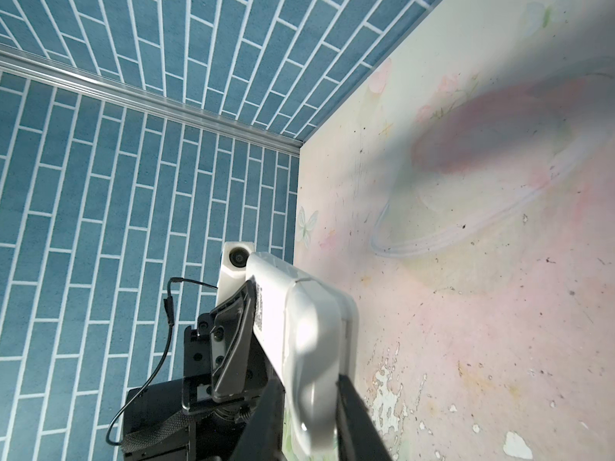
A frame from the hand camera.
The camera is separated from point <472, 379> by 24.5 cm.
distance from point <13, 348> to point <472, 379> is roughly 72.6 cm
Comparing point <514, 161> and point <13, 348>, the smaller distance from the camera belongs to point <514, 161>.
distance from point <466, 27> to point <32, 433> is roughly 89.2 cm
Point <466, 27> lies at roughly 30.9 cm from the camera.
Point <32, 433> has a depth from the camera of 45.1 cm.
The range from the camera to point <183, 237> is 61.0 cm.
